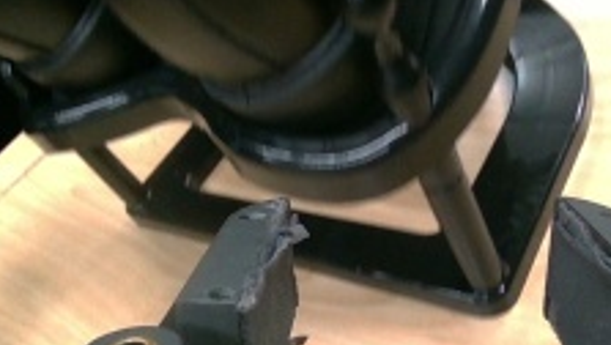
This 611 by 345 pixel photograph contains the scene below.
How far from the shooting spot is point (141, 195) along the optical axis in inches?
15.70

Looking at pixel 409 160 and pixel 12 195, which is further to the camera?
pixel 12 195

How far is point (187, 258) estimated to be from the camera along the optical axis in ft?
1.18

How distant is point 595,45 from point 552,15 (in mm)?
31

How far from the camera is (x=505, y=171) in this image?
27.8cm

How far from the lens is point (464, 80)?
0.18 m

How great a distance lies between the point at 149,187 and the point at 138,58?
14.5cm

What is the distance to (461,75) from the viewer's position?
0.18 meters

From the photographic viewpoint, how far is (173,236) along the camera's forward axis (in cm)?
38.3

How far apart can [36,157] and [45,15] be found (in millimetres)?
324

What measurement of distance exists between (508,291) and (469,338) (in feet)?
0.08

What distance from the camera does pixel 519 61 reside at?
0.33 m

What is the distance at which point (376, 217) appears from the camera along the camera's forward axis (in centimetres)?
31.2

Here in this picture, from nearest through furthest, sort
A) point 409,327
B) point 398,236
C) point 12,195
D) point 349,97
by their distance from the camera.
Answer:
point 349,97, point 409,327, point 398,236, point 12,195

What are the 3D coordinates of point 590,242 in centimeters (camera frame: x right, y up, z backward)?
(4.2, -1.0, -8.4)

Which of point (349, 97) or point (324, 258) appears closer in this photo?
point (349, 97)

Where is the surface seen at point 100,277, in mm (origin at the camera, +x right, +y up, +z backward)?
(-128, -67, -388)

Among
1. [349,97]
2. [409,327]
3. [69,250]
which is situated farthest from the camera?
[69,250]

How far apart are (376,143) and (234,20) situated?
0.182 ft

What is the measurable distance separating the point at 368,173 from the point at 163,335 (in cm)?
12.2

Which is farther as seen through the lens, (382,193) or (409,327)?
(409,327)

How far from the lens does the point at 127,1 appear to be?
16.6cm

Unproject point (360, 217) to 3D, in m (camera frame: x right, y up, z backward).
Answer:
(0.030, -0.024, -0.317)
